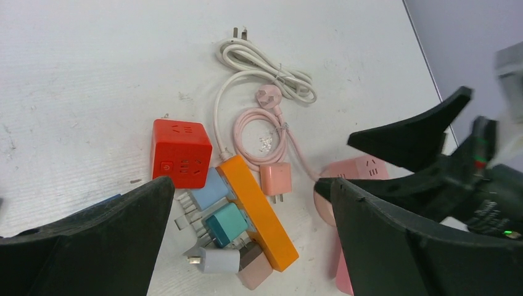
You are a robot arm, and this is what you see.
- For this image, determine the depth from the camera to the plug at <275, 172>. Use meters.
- I'd say 0.38 meters.
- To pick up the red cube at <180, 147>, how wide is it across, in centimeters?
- Something like 6 centimeters.
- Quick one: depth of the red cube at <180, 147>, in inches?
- It's about 11 inches away.
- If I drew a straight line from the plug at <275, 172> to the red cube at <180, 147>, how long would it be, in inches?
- I get 6 inches.
